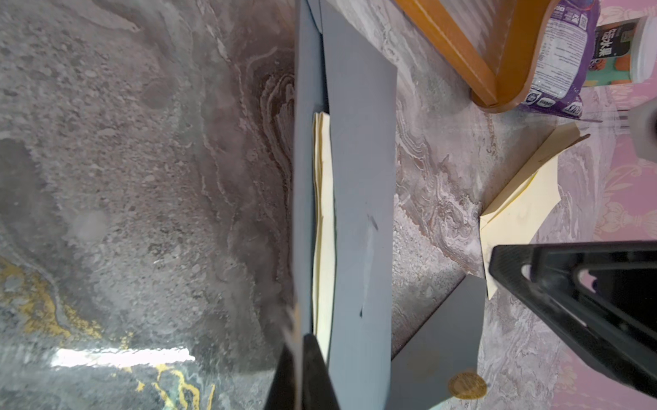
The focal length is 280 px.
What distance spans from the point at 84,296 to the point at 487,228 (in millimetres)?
345

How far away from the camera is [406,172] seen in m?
0.224

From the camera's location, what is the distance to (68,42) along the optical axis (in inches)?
3.50

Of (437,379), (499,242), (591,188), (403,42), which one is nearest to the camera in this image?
(403,42)

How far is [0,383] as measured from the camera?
3.74 inches

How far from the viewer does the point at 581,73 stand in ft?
1.031

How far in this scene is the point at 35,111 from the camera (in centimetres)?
8.7

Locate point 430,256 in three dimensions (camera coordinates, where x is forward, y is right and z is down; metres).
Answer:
(0.265, 0.089, 0.042)

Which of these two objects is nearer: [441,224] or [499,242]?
[441,224]

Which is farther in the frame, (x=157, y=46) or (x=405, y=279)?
(x=405, y=279)

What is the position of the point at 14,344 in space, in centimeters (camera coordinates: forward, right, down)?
(9.5, -11.5, 4.8)

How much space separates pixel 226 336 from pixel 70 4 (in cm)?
15.0

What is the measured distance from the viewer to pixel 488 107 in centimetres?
24.6

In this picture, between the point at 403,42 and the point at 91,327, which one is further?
the point at 403,42

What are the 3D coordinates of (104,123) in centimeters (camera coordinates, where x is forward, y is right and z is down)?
(10.0, -8.7, -2.9)

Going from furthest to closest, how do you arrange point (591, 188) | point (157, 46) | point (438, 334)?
point (591, 188) > point (438, 334) > point (157, 46)

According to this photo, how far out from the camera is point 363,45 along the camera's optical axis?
0.165 metres

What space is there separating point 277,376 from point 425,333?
22.1 cm

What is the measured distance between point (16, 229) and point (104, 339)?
5.3 centimetres

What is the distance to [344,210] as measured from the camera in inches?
6.37

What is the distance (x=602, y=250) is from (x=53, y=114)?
0.710 ft

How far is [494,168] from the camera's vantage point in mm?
316

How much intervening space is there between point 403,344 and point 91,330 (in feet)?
0.757
